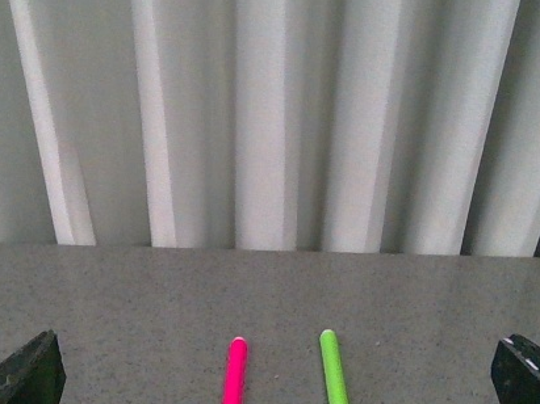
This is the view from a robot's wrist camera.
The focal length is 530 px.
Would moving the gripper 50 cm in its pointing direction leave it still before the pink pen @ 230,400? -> No.
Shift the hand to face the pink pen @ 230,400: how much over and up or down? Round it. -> 1 cm to the left and 26 cm down.
